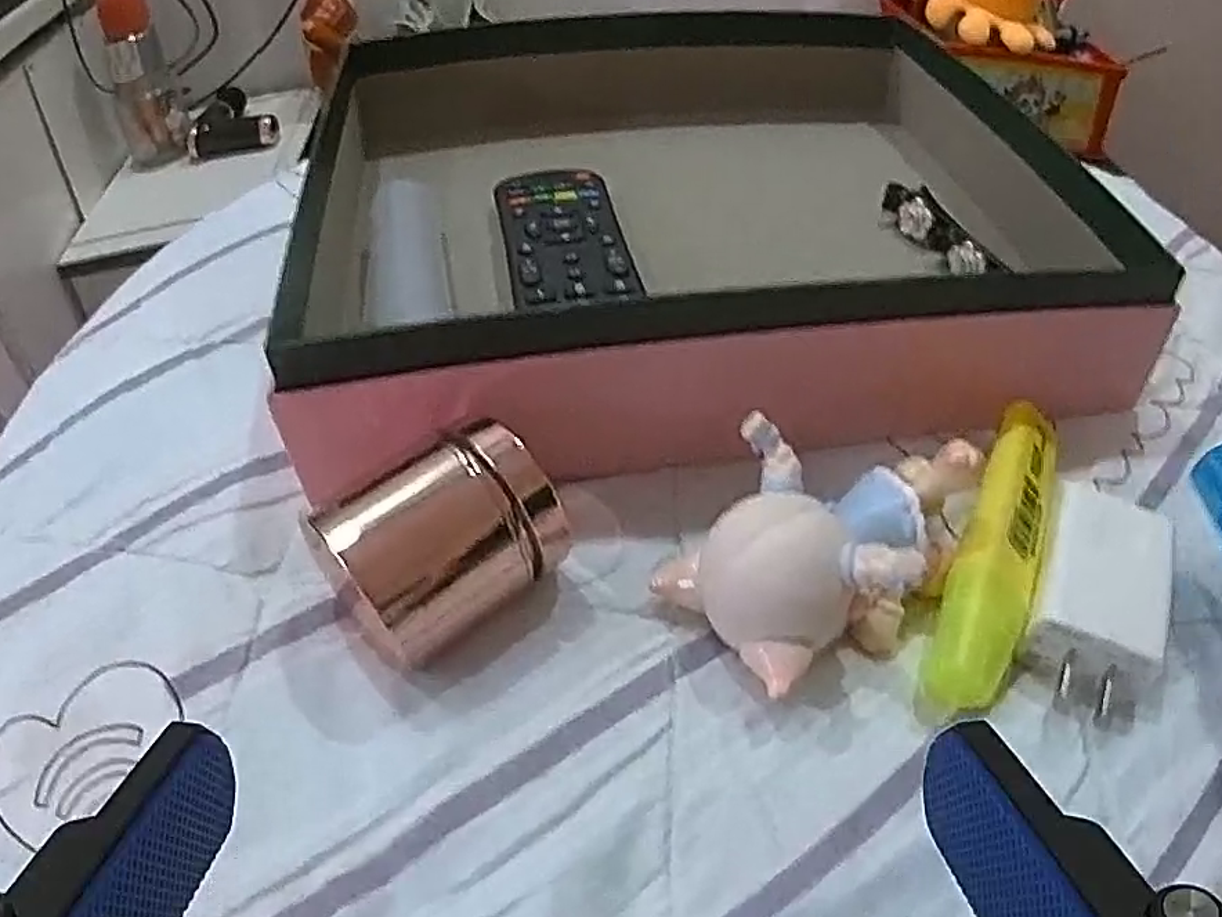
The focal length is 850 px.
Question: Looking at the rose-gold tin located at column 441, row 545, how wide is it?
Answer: 5cm

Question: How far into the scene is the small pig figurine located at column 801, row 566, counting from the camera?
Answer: 19cm

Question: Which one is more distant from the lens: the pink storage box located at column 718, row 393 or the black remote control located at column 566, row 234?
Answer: the black remote control

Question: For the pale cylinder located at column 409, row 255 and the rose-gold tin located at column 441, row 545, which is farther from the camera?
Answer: the pale cylinder

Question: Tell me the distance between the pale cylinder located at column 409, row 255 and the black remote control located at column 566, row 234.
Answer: 6cm

